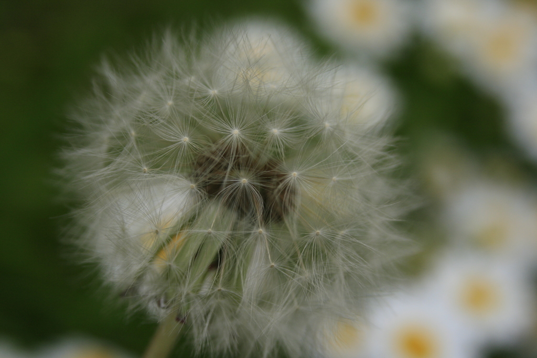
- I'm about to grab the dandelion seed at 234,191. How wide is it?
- Close to 1.6 inches.
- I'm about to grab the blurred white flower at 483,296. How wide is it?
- Close to 0.8 inches.
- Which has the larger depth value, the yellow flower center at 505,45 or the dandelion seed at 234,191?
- Looks like the yellow flower center.
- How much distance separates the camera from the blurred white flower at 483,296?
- About 4.2 inches from the camera.
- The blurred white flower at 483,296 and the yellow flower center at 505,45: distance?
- About 2.1 inches apart.
